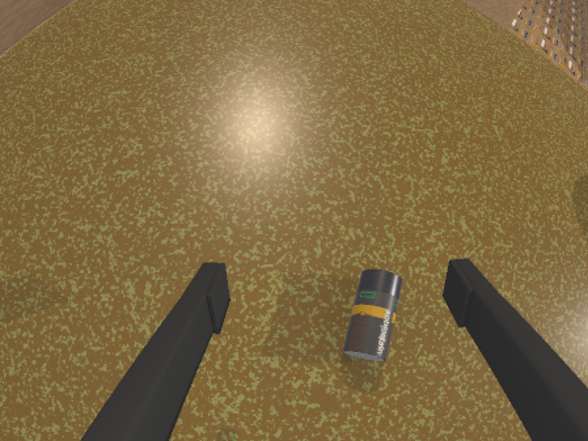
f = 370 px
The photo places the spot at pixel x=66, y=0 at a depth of 52.0 inches.
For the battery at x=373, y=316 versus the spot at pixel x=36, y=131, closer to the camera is the battery at x=373, y=316.
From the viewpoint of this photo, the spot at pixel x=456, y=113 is 11.9 inches away.
